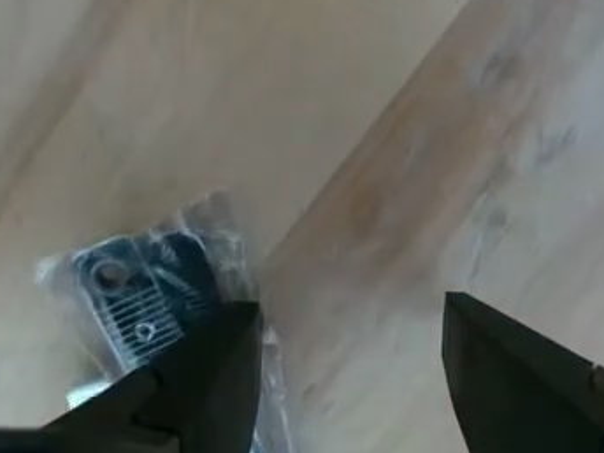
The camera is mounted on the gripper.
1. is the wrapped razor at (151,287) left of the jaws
yep
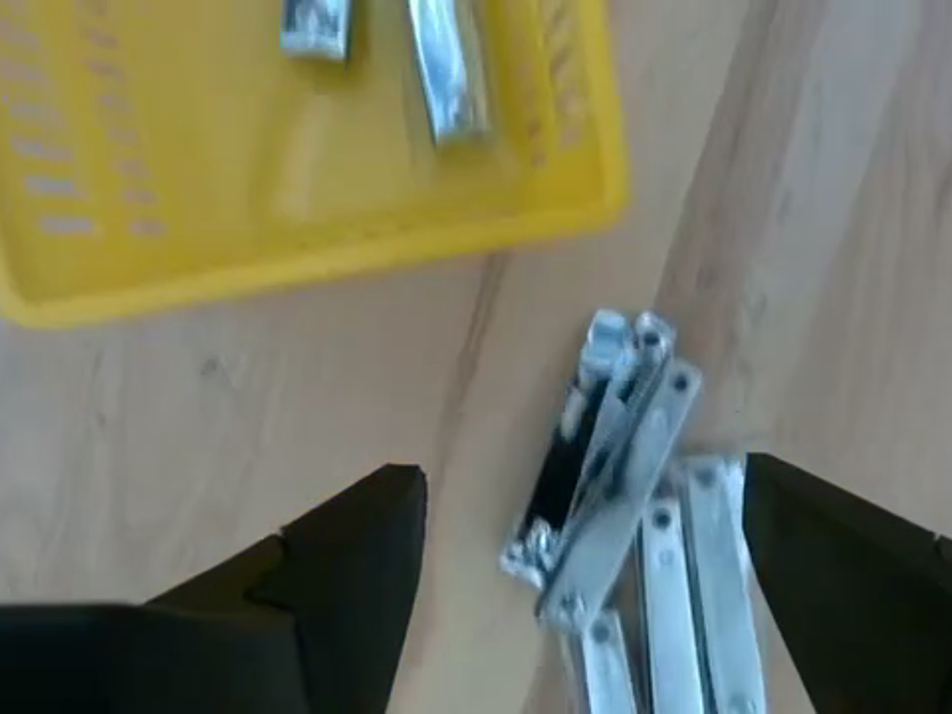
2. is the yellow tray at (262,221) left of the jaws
yep
